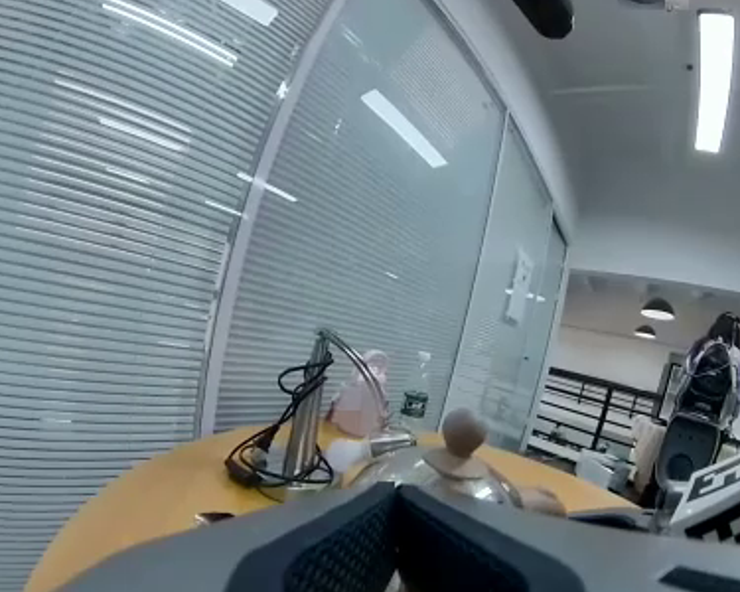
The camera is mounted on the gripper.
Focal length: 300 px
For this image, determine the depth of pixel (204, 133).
58.8 cm, roughly.
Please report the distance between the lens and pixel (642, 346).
It's 470.1 cm away.
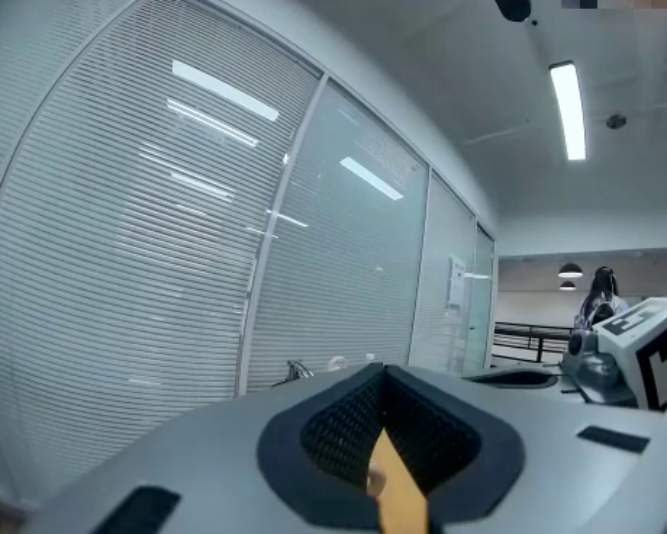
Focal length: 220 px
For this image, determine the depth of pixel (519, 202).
259.6 cm, roughly.
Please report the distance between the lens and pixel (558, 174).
It's 210.3 cm away.
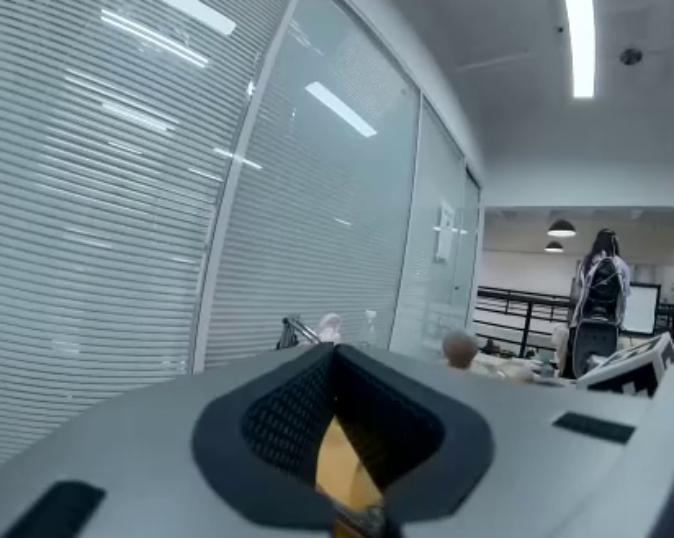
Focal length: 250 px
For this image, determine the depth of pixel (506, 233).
528.2 cm, roughly.
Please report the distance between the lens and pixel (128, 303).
It's 52.0 cm away.
